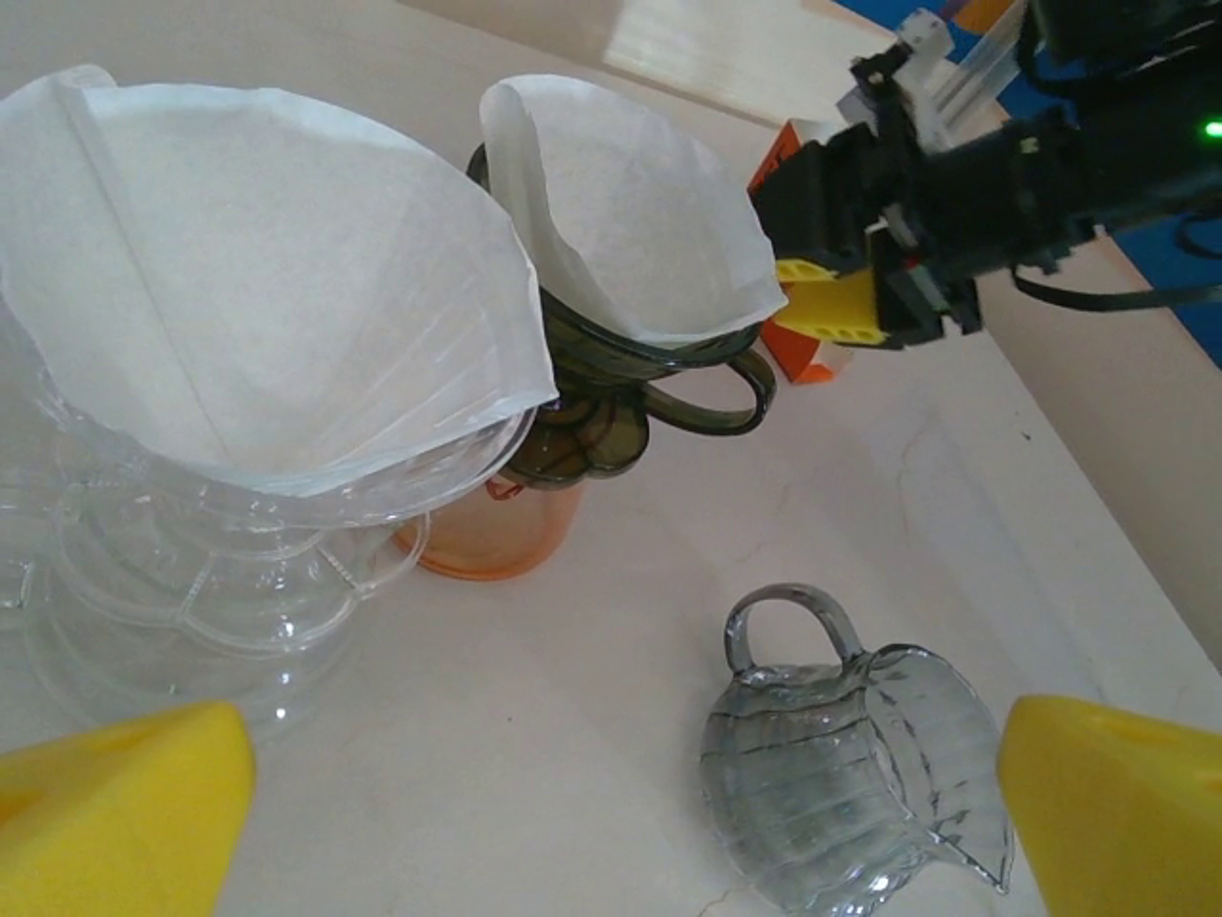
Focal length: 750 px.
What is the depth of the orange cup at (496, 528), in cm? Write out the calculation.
Actual span ≈ 6.6 cm
Edge pixels: (431, 523), (566, 535)
Span in the image = √((566 - 431)² + (535 - 523)²) = 136 px
Distance from the camera = focal length · actual span / span in the image = 750 · 6.6 / 136 = 36.4 cm
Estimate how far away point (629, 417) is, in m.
0.286
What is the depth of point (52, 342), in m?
0.122
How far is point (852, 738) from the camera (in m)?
0.268
